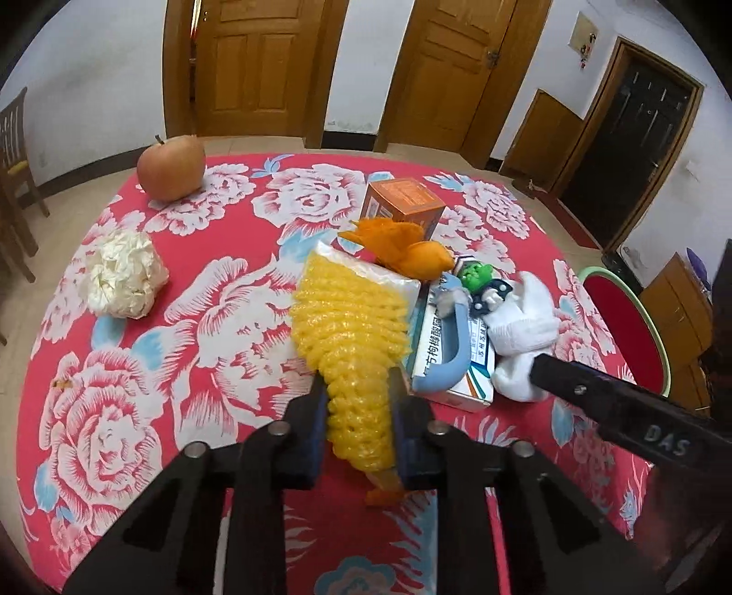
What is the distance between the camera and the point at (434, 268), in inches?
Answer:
6.4
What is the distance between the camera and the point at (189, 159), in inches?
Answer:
7.5
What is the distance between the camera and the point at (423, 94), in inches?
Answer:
62.0
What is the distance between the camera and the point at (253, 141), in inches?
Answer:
59.3
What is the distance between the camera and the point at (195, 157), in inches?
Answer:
7.8
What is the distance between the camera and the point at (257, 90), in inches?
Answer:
52.0
